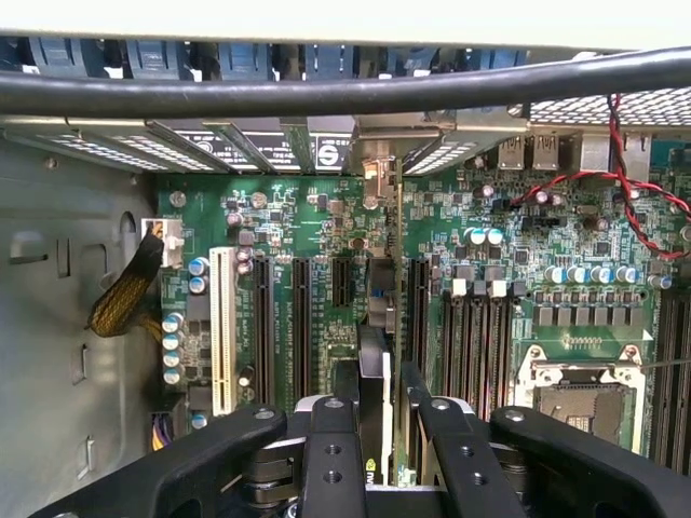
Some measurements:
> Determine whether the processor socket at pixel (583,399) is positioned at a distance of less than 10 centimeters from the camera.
No
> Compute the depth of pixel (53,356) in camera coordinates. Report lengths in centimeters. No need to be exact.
15
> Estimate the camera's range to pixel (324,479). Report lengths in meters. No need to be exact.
0.08
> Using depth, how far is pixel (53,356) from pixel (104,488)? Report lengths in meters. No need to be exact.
0.10
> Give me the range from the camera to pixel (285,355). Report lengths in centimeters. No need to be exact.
23
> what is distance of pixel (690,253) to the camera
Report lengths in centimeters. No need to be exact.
23
